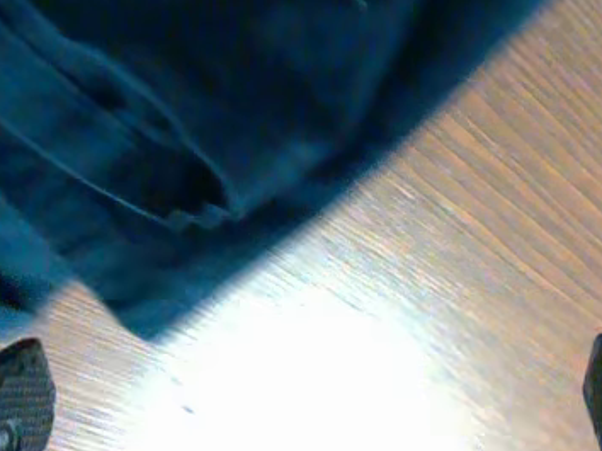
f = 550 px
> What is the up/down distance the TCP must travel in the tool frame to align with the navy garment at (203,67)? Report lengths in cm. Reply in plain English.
The up/down move of the end effector in its own frame that lines it up with the navy garment at (203,67) is 4.4cm up.
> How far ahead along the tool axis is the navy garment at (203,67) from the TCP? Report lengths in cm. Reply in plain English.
The along-axis distance from the fingertips to the navy garment at (203,67) works out to 3.2cm.
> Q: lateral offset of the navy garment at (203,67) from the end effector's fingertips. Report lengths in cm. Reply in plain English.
The sideways correction needed to align the end effector with the navy garment at (203,67) is 2.2cm left.
